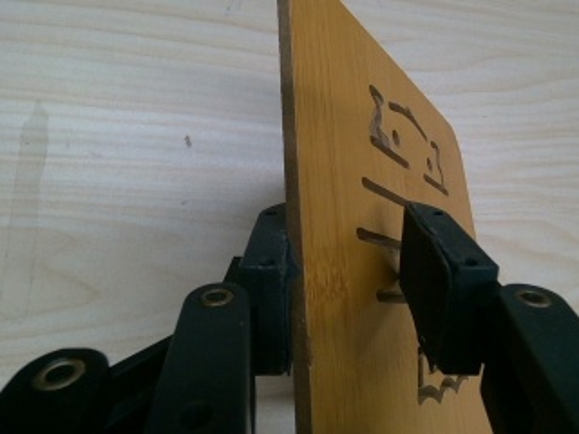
Query: Find the depth of pixel (225, 263).
(1) 47 millimeters
(2) 165 millimeters
(3) 310 millimeters
(4) 88 millimeters
Result: 2
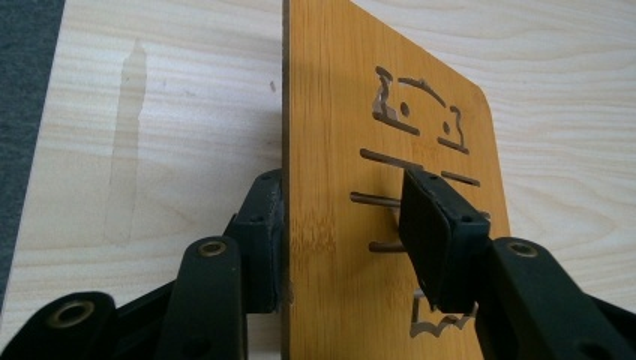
Query: Find the depth of pixel (86, 143).
(1) 80 millimeters
(2) 128 millimeters
(3) 206 millimeters
Result: 2
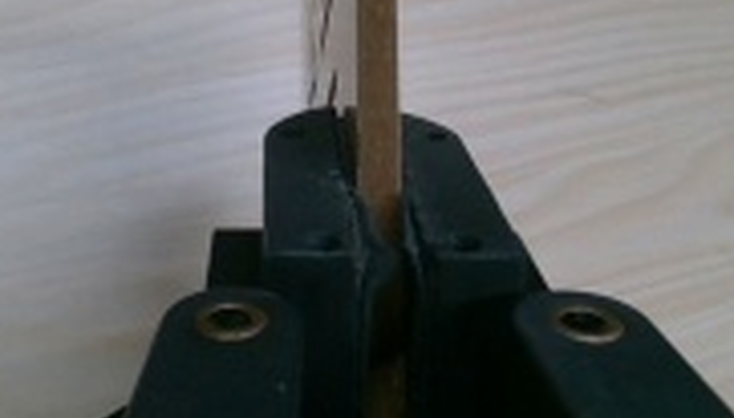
Query: Find the depth of pixel (285, 277).
(1) 158 millimeters
(2) 81 millimeters
Result: 2
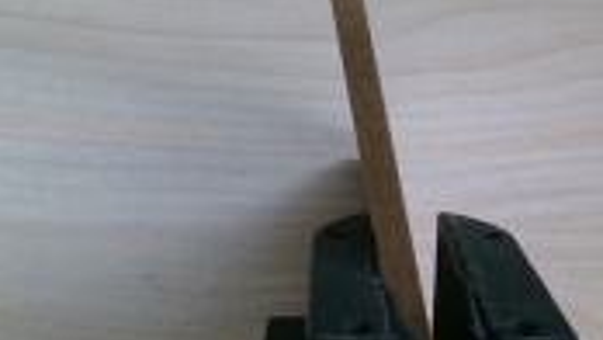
Query: Find the depth of pixel (8, 282).
(1) 193 millimeters
(2) 114 millimeters
Result: 1
